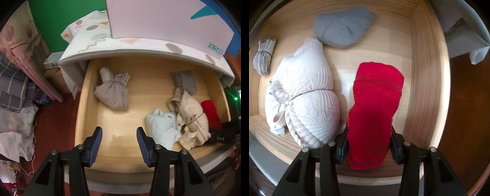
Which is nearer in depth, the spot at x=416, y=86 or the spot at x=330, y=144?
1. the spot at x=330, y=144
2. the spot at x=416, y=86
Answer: 1.
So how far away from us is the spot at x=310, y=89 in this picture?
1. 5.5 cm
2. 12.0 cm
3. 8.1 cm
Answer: 3.
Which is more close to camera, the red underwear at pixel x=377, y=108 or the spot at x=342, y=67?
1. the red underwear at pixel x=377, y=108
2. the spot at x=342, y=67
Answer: 1.
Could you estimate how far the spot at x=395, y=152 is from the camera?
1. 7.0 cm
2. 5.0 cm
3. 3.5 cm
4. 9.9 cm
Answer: 1.
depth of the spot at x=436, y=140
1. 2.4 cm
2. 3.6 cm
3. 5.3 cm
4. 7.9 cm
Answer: 4.
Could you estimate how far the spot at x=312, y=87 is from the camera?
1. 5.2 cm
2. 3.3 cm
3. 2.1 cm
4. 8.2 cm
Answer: 4.
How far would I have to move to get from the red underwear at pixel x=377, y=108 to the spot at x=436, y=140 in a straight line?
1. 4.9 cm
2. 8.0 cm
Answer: 2.
